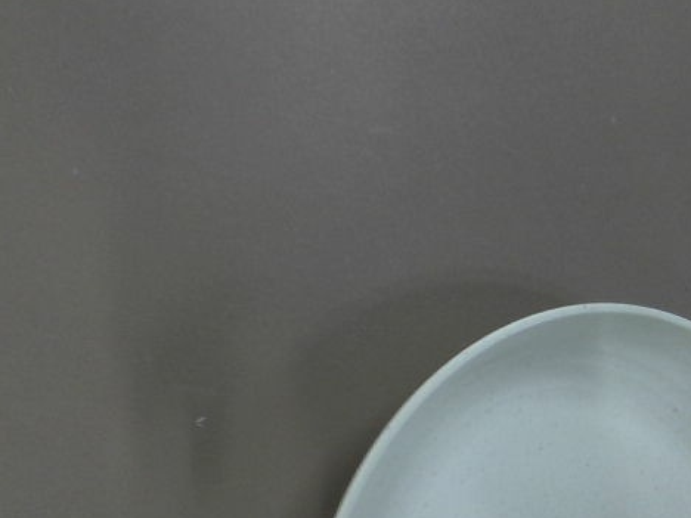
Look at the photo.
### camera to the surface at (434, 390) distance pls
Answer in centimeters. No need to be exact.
around 19 centimeters

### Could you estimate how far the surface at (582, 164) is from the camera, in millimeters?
around 258 millimeters

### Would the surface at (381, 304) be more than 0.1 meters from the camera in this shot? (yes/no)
yes

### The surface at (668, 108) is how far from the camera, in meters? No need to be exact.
around 0.28 meters

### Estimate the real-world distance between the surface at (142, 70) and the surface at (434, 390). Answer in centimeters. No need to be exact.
around 12 centimeters

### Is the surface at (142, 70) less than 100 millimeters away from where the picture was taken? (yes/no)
no

